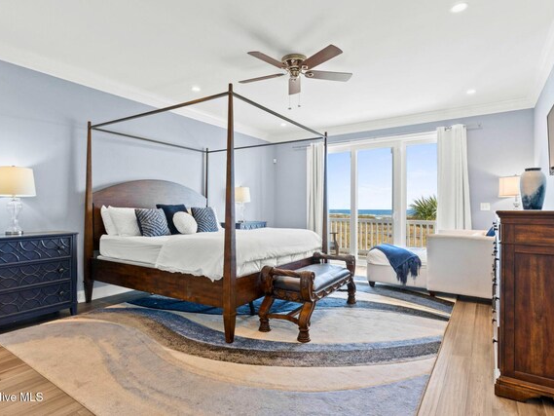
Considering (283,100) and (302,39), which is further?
(283,100)

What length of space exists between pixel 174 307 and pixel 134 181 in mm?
1853

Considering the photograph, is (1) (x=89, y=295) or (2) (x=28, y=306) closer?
(2) (x=28, y=306)

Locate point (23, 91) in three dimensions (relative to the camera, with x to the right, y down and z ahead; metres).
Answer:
(-2.68, -1.24, 3.33)

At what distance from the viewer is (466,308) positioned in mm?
3662

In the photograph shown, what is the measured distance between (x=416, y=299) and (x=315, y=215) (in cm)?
291

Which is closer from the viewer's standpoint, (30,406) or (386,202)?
(30,406)

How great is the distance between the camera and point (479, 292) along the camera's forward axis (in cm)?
383

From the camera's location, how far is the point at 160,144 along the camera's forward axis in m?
4.78

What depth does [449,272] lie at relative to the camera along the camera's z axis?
3.99 metres

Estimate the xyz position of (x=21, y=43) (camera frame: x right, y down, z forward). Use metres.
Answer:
(-2.53, -1.63, 3.11)

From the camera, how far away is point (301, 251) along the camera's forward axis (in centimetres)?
371

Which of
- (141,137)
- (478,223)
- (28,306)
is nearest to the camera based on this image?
(28,306)

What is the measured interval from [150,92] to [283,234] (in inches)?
110

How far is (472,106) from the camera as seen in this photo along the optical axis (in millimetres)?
5239

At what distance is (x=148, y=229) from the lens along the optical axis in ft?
12.6

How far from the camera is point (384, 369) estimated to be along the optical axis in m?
2.23

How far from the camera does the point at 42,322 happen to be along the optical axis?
120 inches

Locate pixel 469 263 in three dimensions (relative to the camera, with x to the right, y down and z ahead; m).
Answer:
(2.25, 0.65, 3.87)

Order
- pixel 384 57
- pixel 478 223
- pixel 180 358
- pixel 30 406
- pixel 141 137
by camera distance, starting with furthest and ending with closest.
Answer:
pixel 478 223
pixel 141 137
pixel 384 57
pixel 180 358
pixel 30 406

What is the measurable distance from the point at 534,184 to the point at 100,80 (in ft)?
14.8

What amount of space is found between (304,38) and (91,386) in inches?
128

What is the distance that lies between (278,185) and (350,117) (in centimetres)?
220
